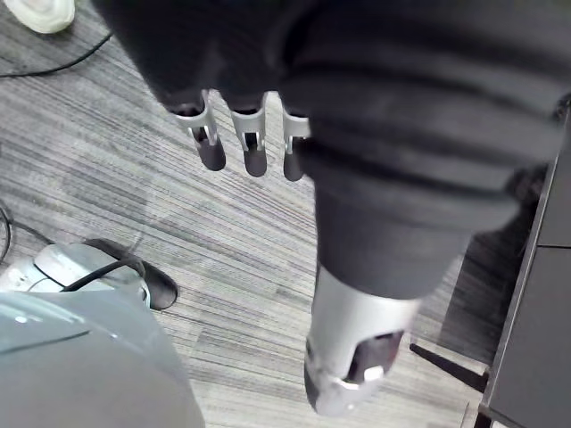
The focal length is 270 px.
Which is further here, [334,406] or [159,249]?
[159,249]

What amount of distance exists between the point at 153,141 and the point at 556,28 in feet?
1.819

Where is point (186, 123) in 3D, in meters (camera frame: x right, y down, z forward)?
(-0.052, -0.049, 0.132)

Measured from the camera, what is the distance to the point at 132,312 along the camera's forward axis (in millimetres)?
237

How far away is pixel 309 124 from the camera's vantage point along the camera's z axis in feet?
0.199

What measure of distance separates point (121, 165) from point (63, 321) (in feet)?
1.274

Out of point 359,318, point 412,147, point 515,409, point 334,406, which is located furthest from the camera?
point 515,409

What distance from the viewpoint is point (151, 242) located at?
503mm

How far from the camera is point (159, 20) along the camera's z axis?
0.171 feet

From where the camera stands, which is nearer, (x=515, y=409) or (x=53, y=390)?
(x=53, y=390)

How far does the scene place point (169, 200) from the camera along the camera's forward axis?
1.680 feet

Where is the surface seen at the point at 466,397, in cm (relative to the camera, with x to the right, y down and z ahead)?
(54.5, 54.1, 83.2)

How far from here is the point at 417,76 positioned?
42 mm

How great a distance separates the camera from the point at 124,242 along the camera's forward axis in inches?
19.14

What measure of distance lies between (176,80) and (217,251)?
50.2cm

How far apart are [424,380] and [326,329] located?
0.884 meters

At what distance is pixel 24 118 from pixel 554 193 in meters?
1.008

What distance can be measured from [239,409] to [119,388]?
55.0cm

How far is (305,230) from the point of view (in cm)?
62.1

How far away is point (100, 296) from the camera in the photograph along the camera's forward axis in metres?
0.230

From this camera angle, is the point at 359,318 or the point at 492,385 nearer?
the point at 359,318

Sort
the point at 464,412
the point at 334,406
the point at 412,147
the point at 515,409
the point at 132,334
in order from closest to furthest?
1. the point at 412,147
2. the point at 334,406
3. the point at 132,334
4. the point at 515,409
5. the point at 464,412

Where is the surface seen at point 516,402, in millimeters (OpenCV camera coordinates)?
(395, 314, 464)
